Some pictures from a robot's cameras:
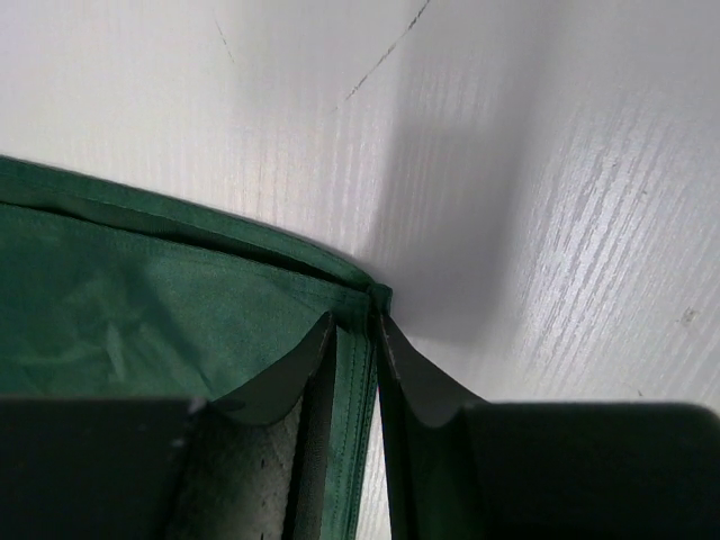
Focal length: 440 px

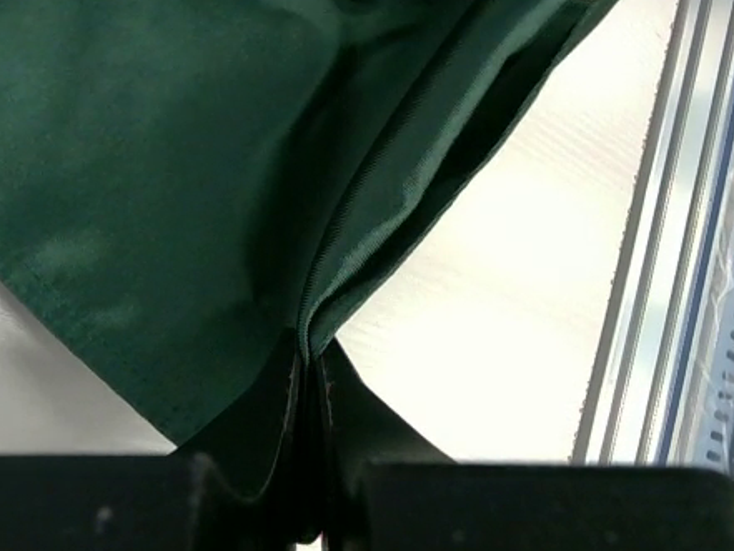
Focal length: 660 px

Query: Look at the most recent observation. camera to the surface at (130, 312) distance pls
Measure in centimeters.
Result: 16.9 cm
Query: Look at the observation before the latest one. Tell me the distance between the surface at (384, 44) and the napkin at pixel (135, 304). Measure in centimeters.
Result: 14.4 cm
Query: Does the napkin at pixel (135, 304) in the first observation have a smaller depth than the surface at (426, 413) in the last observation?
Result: yes
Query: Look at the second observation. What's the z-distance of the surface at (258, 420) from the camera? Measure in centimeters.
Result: 9.4 cm
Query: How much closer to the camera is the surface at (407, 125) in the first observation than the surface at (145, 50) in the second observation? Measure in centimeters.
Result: 4.2 cm
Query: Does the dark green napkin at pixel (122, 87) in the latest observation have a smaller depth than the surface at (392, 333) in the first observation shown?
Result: no
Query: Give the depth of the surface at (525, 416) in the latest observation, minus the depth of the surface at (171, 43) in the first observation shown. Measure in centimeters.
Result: 13.6 cm
